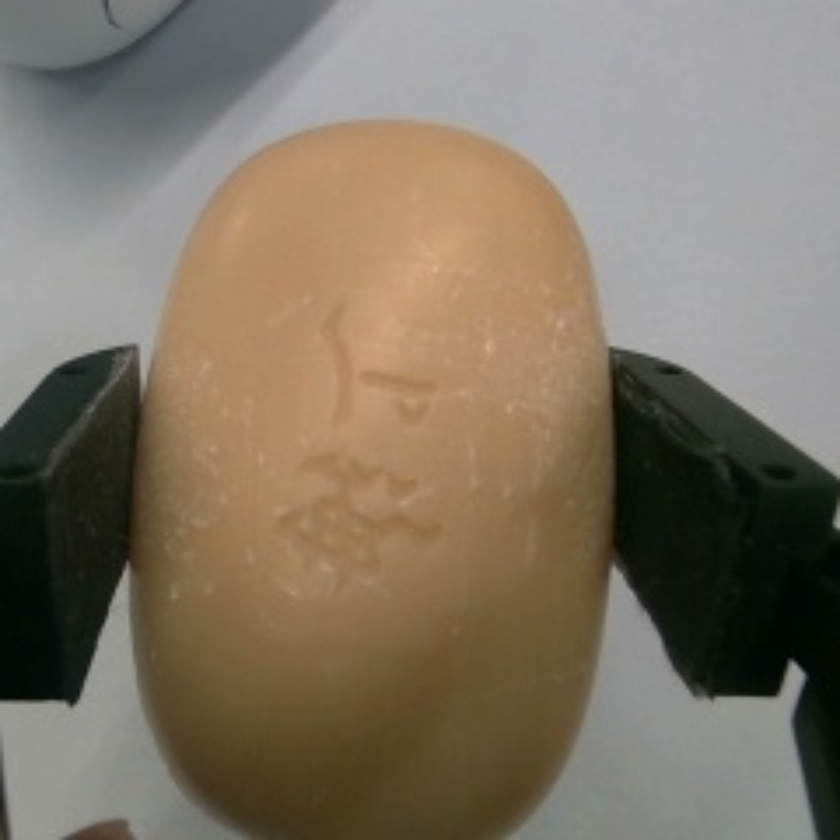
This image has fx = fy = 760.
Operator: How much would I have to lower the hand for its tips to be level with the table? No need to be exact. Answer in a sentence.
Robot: The tips are 0.08 meters up.
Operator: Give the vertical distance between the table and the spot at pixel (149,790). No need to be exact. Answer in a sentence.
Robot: Its height is 0.00 meters.
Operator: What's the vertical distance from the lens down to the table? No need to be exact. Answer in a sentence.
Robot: The camera is at 0.18 meters.
